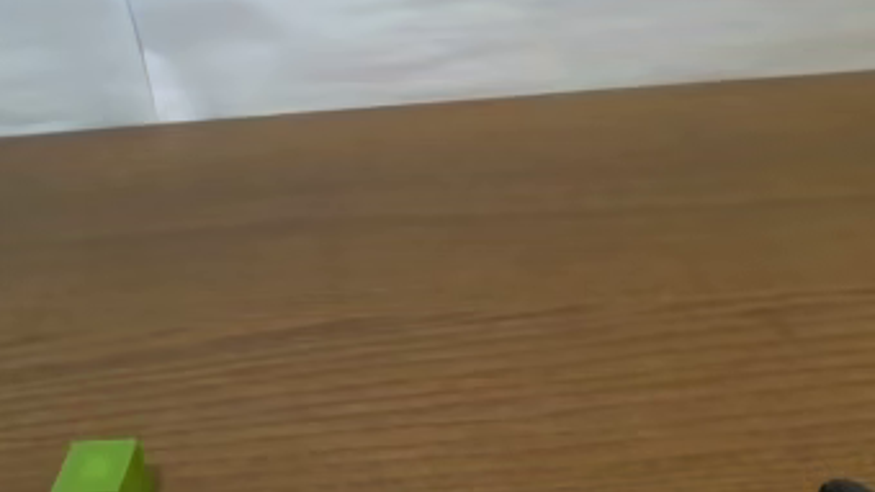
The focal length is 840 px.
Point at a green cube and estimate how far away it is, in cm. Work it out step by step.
Position in the image: (104, 488)
Edges: (52, 489), (153, 489)
Span in the image = 153 - 52 = 101 px
True span ≈ 3.6 cm
Depth = focal length * true span / span in the image = 840 * 3.6 / 101 = 29.9 cm
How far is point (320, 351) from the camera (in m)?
0.400
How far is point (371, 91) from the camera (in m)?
0.636
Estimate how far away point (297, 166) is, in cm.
57.0
